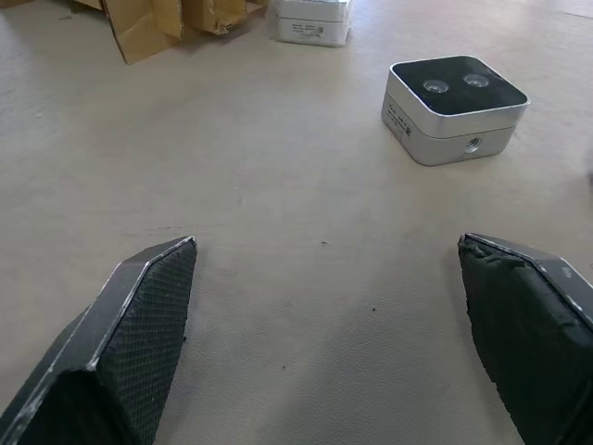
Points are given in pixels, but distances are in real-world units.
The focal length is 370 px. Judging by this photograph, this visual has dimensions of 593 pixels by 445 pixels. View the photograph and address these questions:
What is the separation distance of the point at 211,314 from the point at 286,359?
0.92 inches

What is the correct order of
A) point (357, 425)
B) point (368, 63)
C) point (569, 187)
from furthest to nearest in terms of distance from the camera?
point (368, 63)
point (569, 187)
point (357, 425)

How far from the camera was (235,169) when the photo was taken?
5.33 inches

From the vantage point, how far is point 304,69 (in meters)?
0.190

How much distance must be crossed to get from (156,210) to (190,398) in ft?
0.188

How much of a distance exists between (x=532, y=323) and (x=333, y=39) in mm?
182

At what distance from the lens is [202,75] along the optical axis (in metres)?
0.184

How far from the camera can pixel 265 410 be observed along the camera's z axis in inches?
3.21

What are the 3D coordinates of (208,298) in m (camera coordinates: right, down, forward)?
(-0.023, 0.022, 0.100)

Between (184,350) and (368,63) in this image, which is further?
(368,63)

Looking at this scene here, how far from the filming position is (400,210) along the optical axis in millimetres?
121

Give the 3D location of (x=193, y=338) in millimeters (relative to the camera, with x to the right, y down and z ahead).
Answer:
(-25, 30, 92)

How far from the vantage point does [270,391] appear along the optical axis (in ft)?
0.277

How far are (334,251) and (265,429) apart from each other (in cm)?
5.1

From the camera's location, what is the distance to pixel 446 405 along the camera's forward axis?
8.2 cm

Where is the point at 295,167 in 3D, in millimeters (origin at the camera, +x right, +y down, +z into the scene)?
(1, -20, 136)

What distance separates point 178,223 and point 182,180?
0.075ft

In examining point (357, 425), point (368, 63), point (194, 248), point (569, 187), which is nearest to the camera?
point (357, 425)

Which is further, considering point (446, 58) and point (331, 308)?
point (446, 58)

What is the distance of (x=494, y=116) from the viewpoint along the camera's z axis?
125 millimetres

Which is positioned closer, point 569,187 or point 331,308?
point 331,308

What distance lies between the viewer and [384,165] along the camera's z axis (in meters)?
0.138
